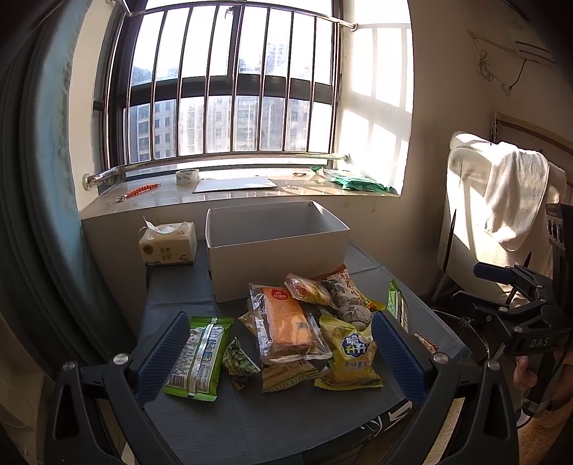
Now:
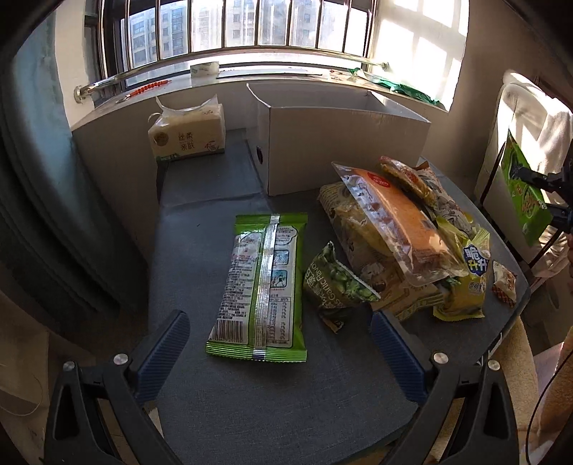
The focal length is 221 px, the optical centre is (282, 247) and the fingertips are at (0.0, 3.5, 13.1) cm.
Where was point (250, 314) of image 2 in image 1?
[188, 373]
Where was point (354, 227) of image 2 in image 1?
[249, 329]
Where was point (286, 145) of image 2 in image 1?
[222, 271]
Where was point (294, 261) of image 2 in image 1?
[218, 347]
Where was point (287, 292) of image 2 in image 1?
[210, 363]
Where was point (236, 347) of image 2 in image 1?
[180, 390]
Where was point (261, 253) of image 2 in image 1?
[200, 341]
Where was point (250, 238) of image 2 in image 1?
[196, 331]
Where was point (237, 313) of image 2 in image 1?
[182, 372]
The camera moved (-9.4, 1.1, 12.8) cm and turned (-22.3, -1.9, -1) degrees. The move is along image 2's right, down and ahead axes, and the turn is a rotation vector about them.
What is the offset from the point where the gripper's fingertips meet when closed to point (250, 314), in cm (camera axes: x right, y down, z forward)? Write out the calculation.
In image 1: (188, 373)
Lens distortion: too large to triangulate
Depth: about 15.9 cm
Right of the camera: about -2.4 cm
Down from the camera: about 5.0 cm
Offset = (right, down, depth) - fingertips = (-2.4, 5.0, 15.9) - (0.0, 3.5, 13.1) = (-2.4, 1.5, 2.8) cm
Between the fingers? no
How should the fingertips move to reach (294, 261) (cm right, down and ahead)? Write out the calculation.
In image 1: (218, 347)
Lens distortion: too large to triangulate
Depth: about 18.9 cm
Right of the camera = (x - centre x) * depth / focal length = (294 - 282) * 18.9 / 221 = 1.0 cm
Down from the camera = (y - centre y) * depth / focal length = (261 - 247) * 18.9 / 221 = 1.2 cm
Offset = (right, down, depth) - fingertips = (1.0, 1.2, 18.9) - (0.0, 3.5, 13.1) = (1.0, -2.3, 5.8) cm
Between the fingers? no
